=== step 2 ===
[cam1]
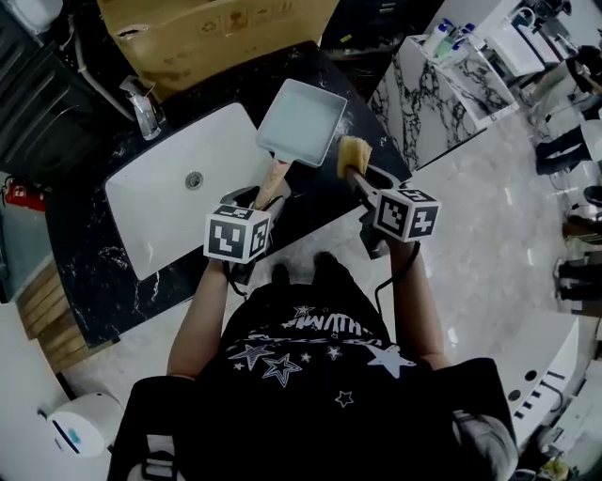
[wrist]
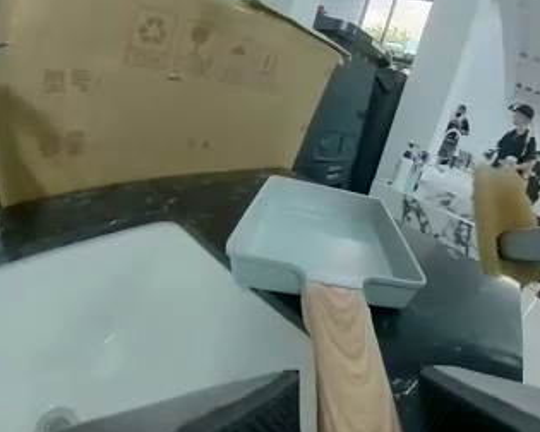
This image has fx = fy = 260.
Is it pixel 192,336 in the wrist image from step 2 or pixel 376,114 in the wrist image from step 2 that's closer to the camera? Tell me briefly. Pixel 192,336 in the wrist image from step 2 is the nearer one.
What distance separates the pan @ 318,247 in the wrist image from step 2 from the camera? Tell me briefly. Approximately 28.3 centimetres.
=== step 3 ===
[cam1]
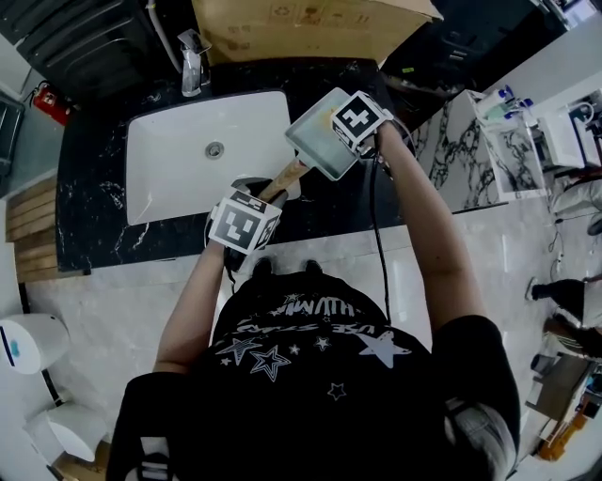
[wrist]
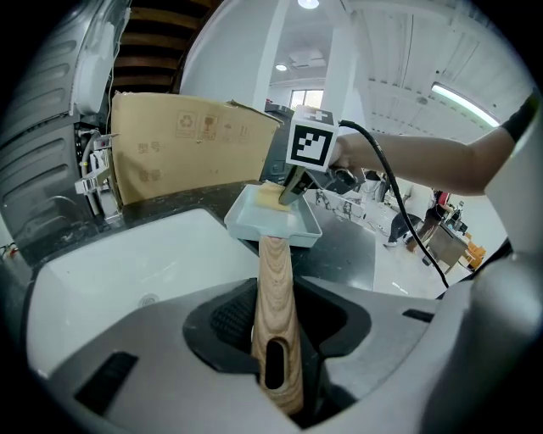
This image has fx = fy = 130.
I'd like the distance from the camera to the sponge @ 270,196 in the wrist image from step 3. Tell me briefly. Approximately 30.4 centimetres.
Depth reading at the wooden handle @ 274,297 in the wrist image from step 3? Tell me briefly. Maybe 9.4 centimetres.
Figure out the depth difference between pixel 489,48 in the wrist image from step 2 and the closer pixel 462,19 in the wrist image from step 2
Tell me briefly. Pixel 489,48 in the wrist image from step 2 sits 145.3 centimetres further back.
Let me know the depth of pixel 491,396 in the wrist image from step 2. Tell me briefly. Maybe 5.1 centimetres.
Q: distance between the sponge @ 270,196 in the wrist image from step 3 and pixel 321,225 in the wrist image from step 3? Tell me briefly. My estimate is 14.4 centimetres.
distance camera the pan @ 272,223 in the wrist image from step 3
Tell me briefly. Estimated at 27.6 centimetres.
